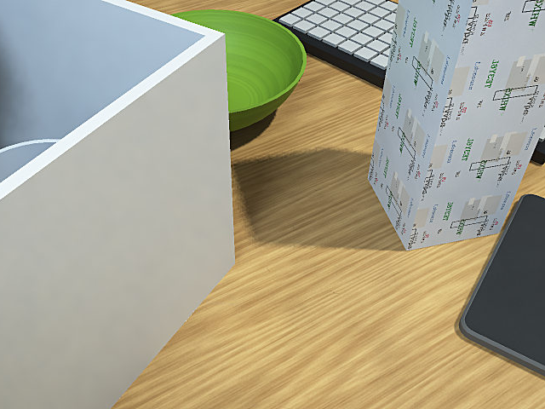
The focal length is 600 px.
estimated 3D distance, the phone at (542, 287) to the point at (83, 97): 31.2 cm
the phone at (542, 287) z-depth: 38.2 cm
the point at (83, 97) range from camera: 36.7 cm
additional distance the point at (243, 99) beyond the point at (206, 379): 18.8 cm
